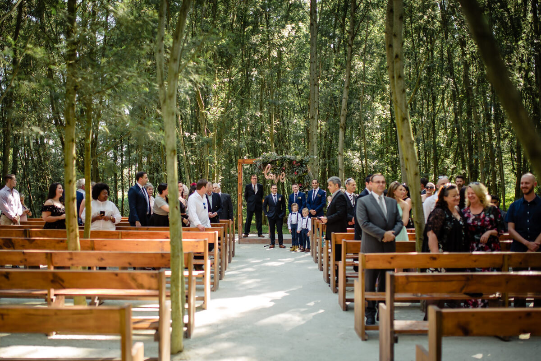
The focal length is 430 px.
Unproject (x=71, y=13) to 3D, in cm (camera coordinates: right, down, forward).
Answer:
(-248, -208, 538)

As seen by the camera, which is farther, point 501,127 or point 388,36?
point 501,127

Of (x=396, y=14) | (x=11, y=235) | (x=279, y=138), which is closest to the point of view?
(x=396, y=14)

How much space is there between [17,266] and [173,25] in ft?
39.4

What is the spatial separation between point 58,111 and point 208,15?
13.5 metres

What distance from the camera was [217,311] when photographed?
6121 mm

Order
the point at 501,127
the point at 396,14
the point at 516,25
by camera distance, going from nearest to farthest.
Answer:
the point at 396,14 < the point at 516,25 < the point at 501,127

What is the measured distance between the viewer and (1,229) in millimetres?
7492

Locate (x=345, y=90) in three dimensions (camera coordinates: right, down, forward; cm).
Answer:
(286, -343, 1647)

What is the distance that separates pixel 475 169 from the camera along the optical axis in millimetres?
20812

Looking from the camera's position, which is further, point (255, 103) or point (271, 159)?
point (255, 103)

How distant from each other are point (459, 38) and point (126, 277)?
55.7 ft

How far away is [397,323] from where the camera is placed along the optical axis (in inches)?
166

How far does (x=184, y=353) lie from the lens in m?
4.40

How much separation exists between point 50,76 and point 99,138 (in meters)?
18.3

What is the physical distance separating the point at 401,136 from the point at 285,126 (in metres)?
22.6

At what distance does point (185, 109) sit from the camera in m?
23.2

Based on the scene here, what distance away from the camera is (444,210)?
5480mm

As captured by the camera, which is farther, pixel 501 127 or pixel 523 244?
pixel 501 127

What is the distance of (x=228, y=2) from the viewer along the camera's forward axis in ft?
61.7

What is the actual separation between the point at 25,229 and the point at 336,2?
18199 mm

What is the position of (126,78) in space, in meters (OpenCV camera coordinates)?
(-1.83, -1.29, 5.46)

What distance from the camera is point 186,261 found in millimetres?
5668
